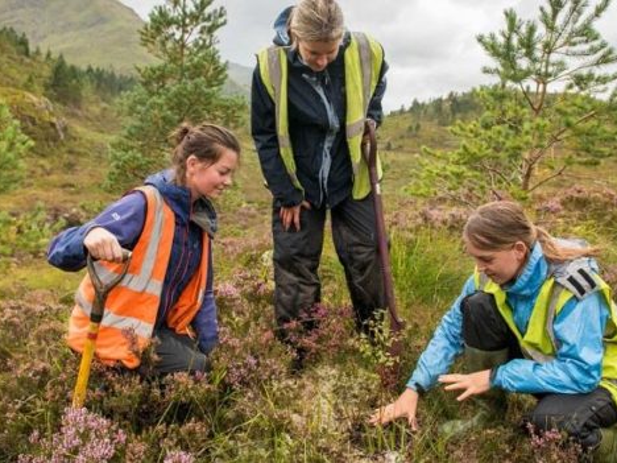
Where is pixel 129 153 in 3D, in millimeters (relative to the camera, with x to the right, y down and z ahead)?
(-5476, -2391, 17574)

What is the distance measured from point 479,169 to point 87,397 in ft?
19.5

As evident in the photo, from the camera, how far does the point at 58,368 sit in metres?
3.44

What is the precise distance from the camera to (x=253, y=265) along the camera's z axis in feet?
22.9

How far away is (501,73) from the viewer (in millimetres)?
7016

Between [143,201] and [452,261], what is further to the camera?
[452,261]

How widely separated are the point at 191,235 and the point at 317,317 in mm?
978

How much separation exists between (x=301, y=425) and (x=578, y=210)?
7.15m

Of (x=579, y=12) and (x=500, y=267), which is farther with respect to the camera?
(x=579, y=12)

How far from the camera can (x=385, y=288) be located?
3.68 meters

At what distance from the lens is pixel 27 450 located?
282 centimetres

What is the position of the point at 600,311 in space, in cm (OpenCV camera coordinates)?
(147, 41, 275)

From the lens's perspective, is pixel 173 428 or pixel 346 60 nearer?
pixel 173 428

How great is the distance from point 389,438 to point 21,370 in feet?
7.08

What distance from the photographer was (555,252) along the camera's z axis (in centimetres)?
283

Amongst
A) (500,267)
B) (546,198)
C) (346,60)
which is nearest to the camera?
(500,267)

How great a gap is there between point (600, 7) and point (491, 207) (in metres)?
5.19

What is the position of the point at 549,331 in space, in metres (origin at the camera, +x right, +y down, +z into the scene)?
(1.24, 0.52, 2.83)

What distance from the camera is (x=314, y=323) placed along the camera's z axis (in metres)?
3.94

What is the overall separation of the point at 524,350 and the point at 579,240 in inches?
26.8

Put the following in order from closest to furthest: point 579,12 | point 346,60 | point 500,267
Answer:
1. point 500,267
2. point 346,60
3. point 579,12

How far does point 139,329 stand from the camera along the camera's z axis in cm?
312

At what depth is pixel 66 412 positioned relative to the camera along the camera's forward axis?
2.82 m
